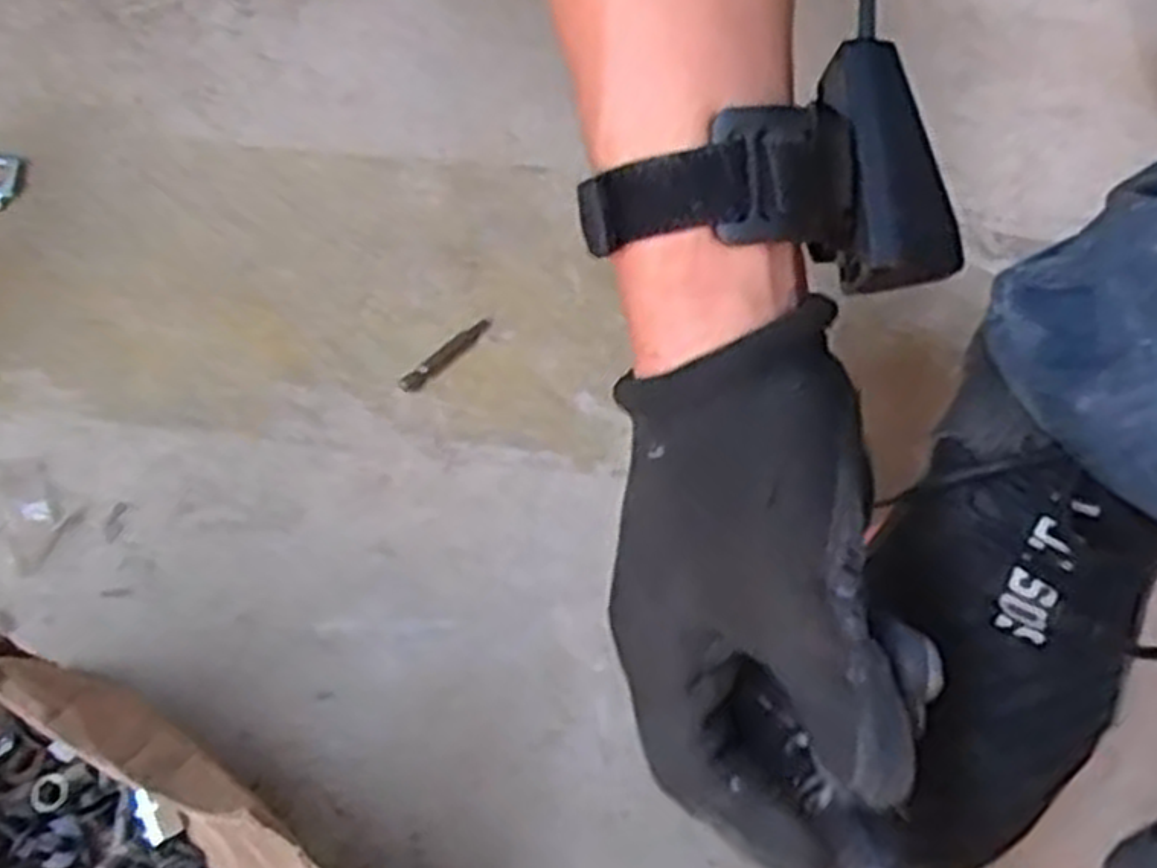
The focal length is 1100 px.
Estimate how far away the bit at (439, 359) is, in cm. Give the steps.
Endpoints: (402, 390), (491, 320)
Actual size ≈ 4.9 cm
Apparent size = √((491 - 402)² + (390 - 320)²) = 113 px
Depth = focal length · actual size / apparent size = 1100 · 4.9 / 113 = 47.7 cm
